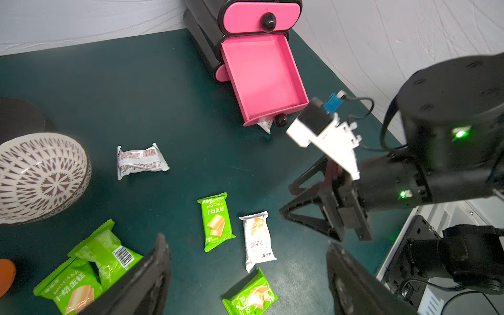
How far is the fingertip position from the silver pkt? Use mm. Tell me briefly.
Something like 271 millimetres.
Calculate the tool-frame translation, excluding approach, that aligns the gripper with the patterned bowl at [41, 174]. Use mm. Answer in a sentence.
It's 303 millimetres left and 55 millimetres down.
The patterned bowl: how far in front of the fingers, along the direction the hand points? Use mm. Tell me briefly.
153 millimetres or so.
